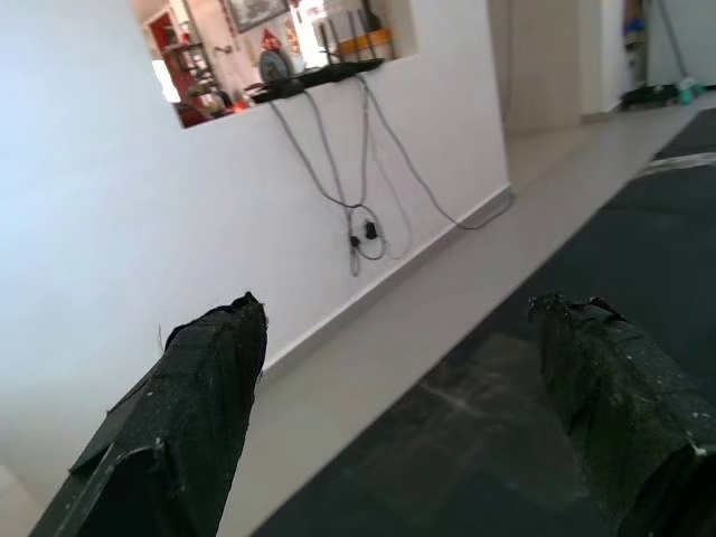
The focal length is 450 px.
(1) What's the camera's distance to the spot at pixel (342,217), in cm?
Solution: 153.2 cm.
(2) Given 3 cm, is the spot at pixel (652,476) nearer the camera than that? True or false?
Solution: False.
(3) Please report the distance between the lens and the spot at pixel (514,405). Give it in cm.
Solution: 27.4 cm.
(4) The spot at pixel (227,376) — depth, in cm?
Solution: 8.2 cm.
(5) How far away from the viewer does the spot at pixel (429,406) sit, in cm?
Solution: 29.3 cm.
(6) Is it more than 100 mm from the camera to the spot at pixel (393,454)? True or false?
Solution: True.
